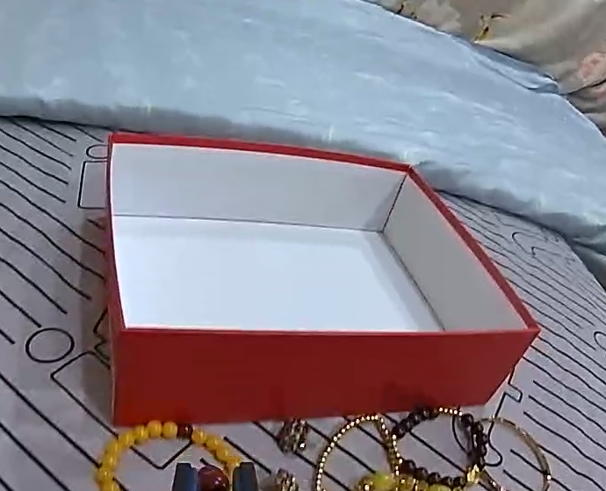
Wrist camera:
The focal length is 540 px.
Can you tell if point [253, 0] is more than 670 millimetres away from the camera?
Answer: yes
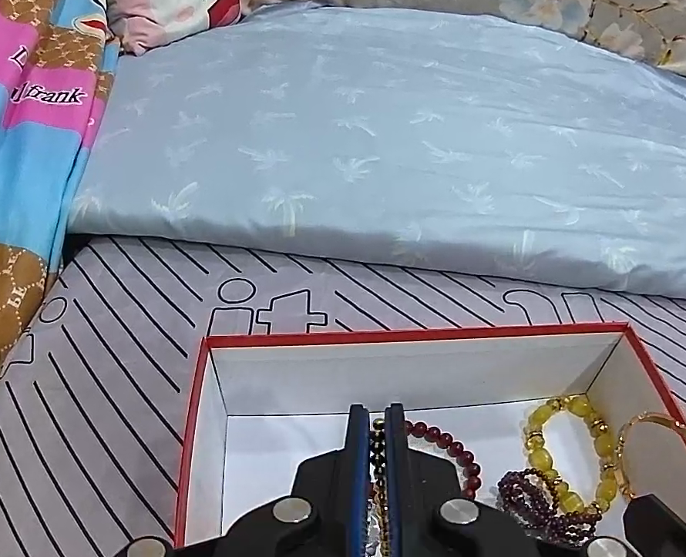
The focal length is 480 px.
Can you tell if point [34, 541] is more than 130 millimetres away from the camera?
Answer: yes
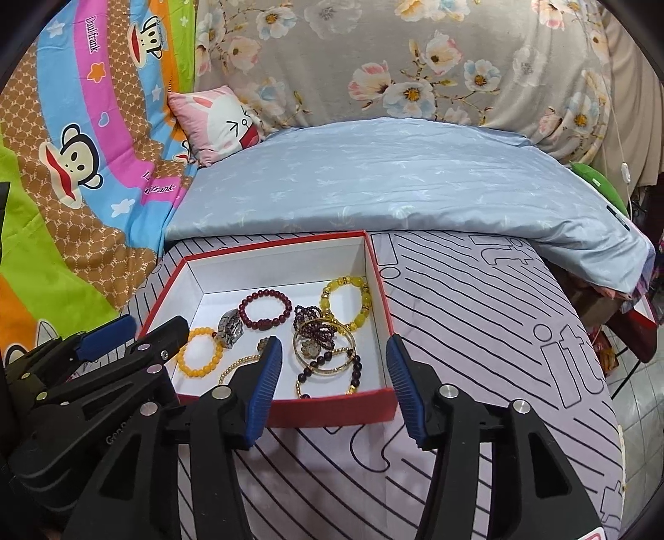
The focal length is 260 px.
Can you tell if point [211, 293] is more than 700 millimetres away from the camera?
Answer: no
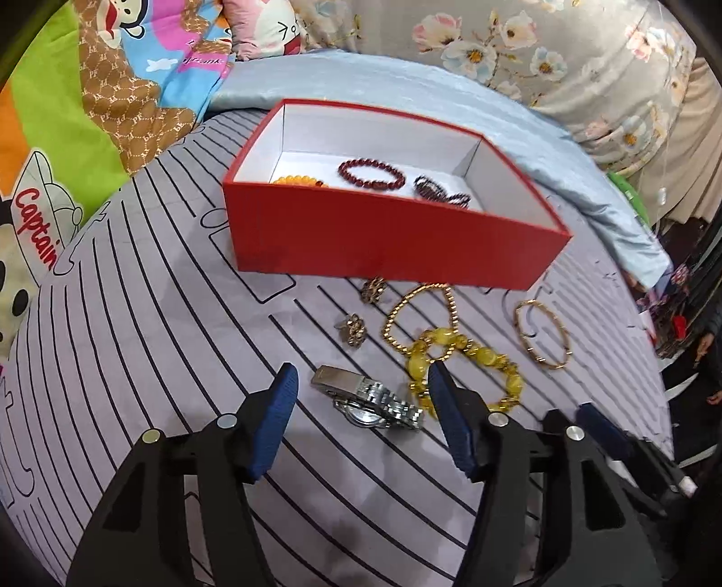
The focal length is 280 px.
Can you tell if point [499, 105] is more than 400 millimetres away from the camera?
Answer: yes
